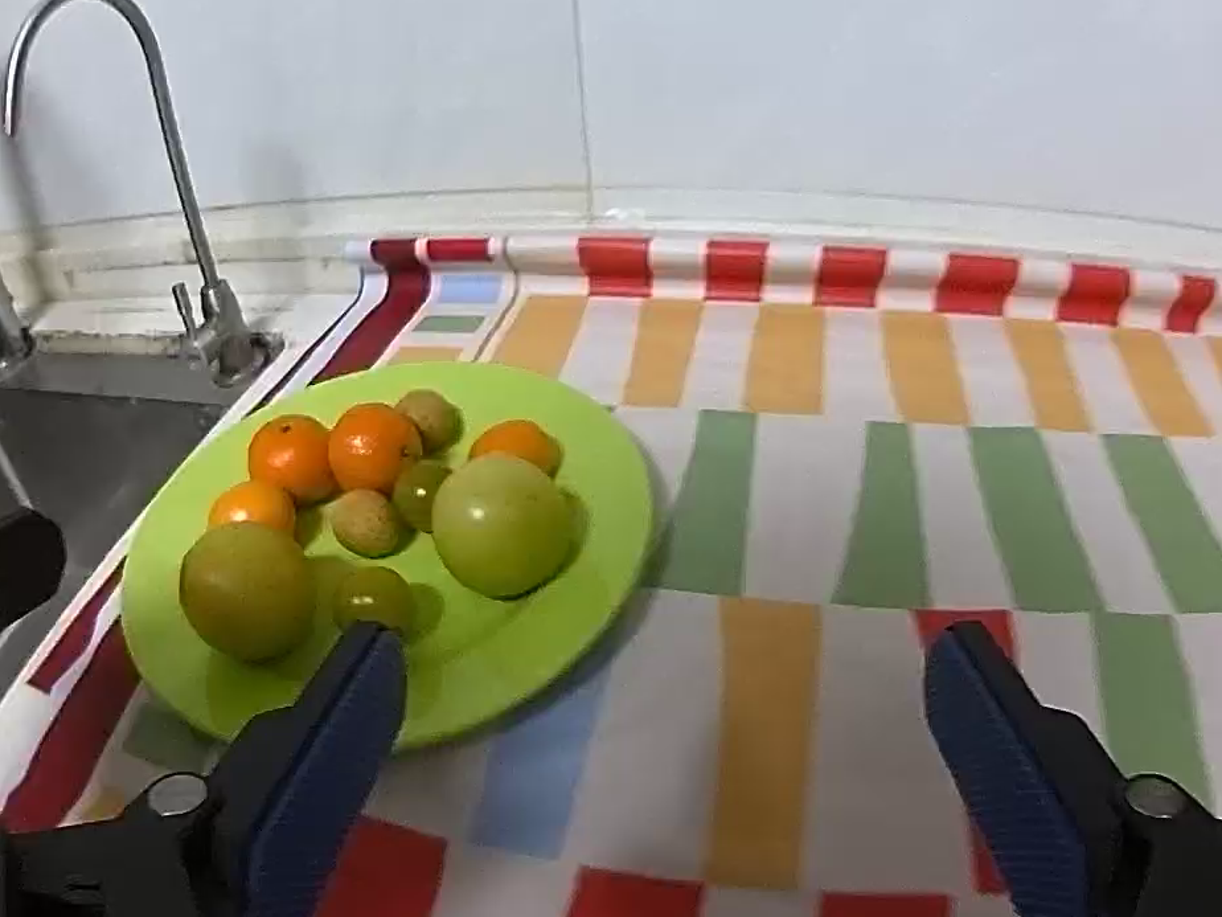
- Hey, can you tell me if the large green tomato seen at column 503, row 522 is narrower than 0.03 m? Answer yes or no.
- No.
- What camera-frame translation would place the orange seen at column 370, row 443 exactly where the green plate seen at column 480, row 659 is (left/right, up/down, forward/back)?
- 0.057 m right; 0.067 m down; 0.059 m back.
